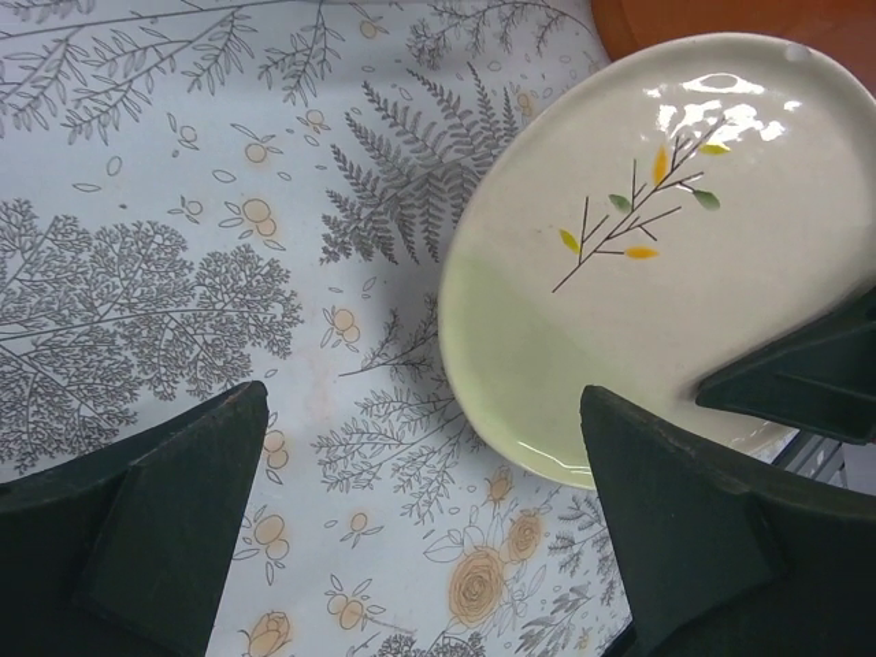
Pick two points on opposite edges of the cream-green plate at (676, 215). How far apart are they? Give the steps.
Physical span: about 20.2 cm
Opposite edges: (543, 474), (780, 40)
Span in the image = sqrt((780 - 543)^2 + (474 - 40)^2) = 494 px
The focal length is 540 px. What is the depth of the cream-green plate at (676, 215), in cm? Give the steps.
Distance = focal length * physical span / span in the image = 540 * 20.2 / 494 = 22.1 cm
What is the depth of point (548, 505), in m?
0.33
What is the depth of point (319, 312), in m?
0.24
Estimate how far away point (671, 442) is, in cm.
10.0
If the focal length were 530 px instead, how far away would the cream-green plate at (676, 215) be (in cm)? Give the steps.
Distance = focal length * physical span / span in the image = 530 * 20.2 / 494 = 21.7 cm
